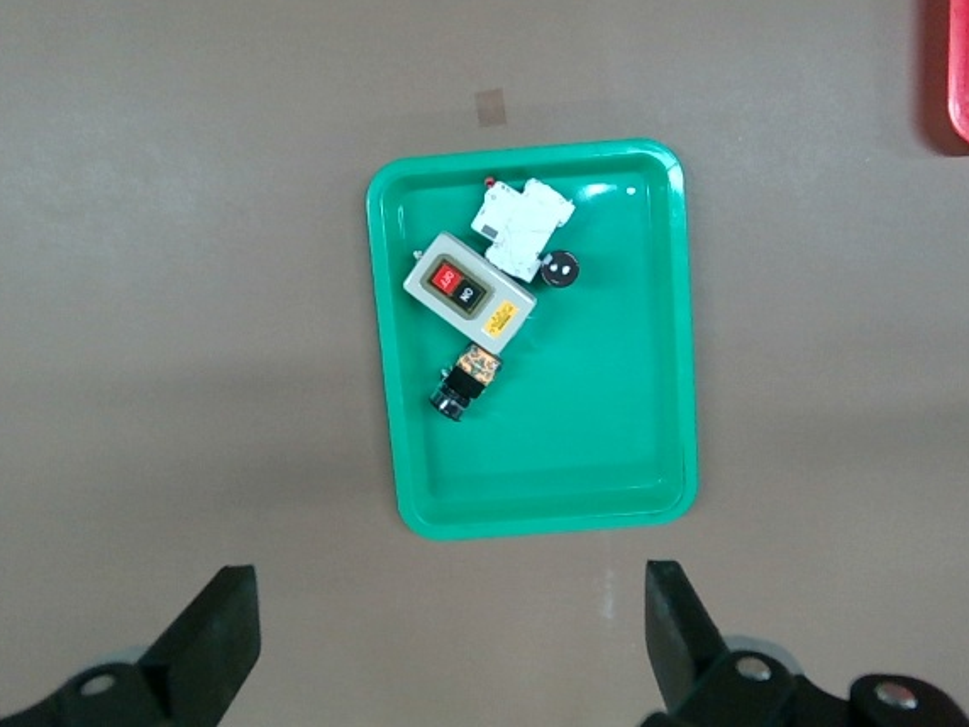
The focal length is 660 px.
**Question:** What's the along-axis gap between the gripper tips and the green tray located at x=576, y=439?
**Answer:** Around 427 mm.

**Question:** quick check: the green tray located at x=576, y=439 left or right of the tool tip
**Answer:** Right.

